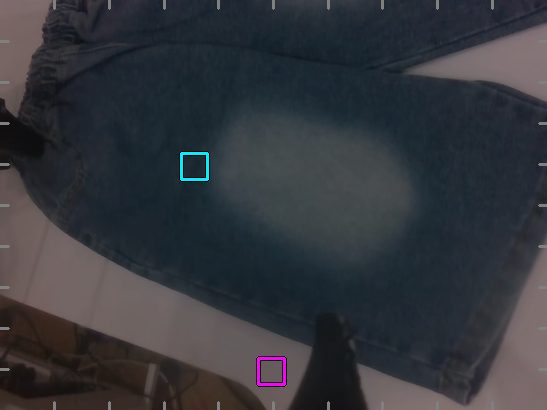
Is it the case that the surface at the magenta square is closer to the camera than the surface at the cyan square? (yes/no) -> yes
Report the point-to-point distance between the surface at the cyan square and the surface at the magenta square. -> 7.2 inches
